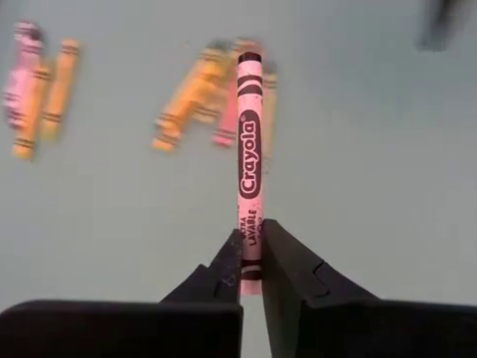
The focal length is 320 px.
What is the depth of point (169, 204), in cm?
25.7
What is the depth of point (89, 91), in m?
0.273
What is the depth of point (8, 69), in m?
0.281
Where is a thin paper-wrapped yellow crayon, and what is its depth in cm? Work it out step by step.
Location: (24, 139)
Opposite edges: (21, 157), (42, 61)
Size in the image = √((42 − 21)² + (157 − 61)²) = 98 px
Physical size ≈ 8.5 cm
Distance = focal length × physical size ÷ size in the image = 320 × 8.5 ÷ 98 = 27.8 cm
